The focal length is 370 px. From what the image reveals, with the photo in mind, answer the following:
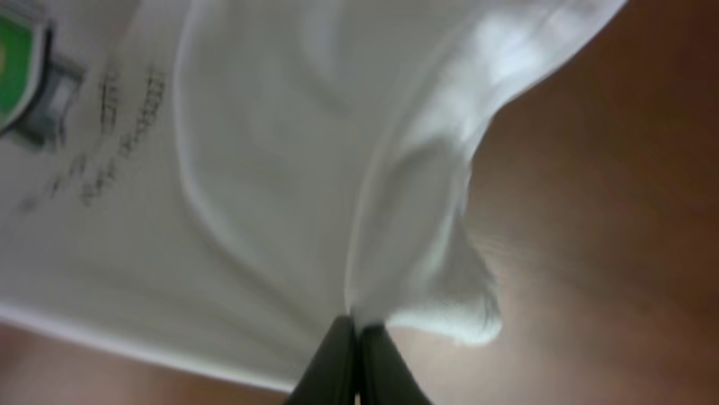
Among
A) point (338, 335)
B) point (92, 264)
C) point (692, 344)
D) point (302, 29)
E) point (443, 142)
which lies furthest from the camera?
point (692, 344)

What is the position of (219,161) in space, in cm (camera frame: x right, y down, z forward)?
(-9.5, -2.8, 25.4)

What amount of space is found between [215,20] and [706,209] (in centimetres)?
36.6

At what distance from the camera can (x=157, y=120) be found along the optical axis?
24.7 centimetres

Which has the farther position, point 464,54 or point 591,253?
point 591,253

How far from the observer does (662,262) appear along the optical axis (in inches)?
11.14

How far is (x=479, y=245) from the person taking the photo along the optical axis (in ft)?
0.926

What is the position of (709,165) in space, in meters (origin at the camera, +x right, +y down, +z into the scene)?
(0.247, -0.025, 0.253)

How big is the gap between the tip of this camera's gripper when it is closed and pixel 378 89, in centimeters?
17.9

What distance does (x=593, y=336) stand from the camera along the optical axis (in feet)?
1.027

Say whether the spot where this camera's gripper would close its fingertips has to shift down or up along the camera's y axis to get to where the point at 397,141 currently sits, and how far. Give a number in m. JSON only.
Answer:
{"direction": "up", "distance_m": 0.075}

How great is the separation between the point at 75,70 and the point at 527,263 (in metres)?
0.351

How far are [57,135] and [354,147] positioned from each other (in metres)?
0.209

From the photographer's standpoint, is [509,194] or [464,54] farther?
[509,194]

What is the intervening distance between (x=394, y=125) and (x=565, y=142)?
11.9 cm

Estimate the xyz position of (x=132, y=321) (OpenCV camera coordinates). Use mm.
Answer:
(-183, 98, 295)

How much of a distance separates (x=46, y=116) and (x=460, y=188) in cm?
29.3

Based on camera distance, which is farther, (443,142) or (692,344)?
(692,344)

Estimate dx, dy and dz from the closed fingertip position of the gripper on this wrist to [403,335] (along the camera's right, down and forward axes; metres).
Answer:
(0.042, 0.083, 0.223)

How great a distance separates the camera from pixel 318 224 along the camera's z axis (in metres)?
0.270

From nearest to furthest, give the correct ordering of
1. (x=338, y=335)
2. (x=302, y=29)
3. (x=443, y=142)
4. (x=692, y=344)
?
(x=338, y=335)
(x=302, y=29)
(x=443, y=142)
(x=692, y=344)

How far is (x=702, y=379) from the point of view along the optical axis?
32.7 centimetres

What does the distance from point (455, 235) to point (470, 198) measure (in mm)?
31

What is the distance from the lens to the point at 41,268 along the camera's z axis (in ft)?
0.937

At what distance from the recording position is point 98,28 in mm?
228

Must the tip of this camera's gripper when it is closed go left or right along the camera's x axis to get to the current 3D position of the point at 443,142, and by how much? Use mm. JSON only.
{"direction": "right", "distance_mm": 59}

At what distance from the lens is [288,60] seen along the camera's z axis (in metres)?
0.230
